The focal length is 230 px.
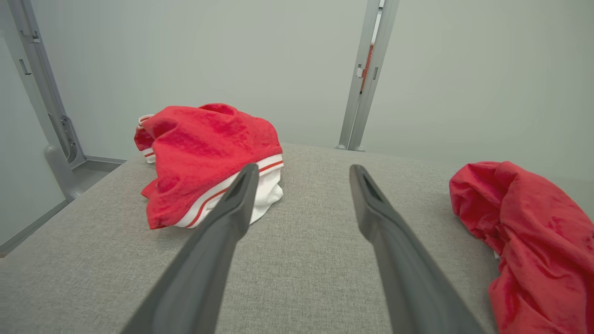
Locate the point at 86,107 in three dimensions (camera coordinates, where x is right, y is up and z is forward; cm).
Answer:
(-73.3, 18.6, 75.8)

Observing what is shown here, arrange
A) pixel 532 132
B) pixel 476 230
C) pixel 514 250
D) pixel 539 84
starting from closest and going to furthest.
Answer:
pixel 514 250, pixel 476 230, pixel 539 84, pixel 532 132

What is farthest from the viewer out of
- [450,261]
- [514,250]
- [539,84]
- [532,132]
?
[532,132]

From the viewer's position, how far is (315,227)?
0.863 ft

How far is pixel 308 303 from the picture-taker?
19.5 cm

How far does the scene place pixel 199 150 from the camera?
0.820 feet

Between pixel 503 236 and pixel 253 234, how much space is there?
0.265 meters

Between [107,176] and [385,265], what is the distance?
42.4 centimetres

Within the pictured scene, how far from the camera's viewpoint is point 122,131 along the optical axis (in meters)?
0.797

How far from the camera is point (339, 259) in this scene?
9.10 inches

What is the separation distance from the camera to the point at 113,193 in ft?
0.977

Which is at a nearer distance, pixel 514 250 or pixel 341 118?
pixel 514 250

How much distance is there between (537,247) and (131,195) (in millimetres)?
441

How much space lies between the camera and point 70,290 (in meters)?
0.184

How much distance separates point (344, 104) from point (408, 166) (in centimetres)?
35.1

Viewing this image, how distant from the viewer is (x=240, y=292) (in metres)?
0.197

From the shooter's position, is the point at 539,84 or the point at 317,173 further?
the point at 539,84

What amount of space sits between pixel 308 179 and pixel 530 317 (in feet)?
0.859

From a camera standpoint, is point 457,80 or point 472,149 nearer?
point 457,80

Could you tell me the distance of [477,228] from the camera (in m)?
0.271

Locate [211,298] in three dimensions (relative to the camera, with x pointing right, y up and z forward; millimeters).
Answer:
(-24, -38, 62)

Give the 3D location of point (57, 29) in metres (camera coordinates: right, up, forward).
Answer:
(-0.727, 0.400, 0.638)

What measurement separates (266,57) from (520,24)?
0.705m
